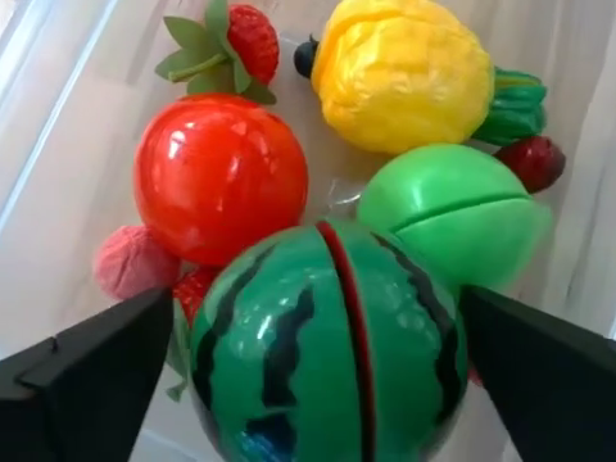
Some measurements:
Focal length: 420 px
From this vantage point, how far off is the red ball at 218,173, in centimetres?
approximately 11.4 cm
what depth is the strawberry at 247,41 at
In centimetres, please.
approximately 14.3 cm
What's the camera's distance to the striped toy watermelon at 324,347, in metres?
approximately 0.078 m
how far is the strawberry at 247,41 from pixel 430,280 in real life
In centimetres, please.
approximately 10.3 cm
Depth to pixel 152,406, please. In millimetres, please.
approximately 151 mm
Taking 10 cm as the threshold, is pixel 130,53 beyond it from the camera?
yes
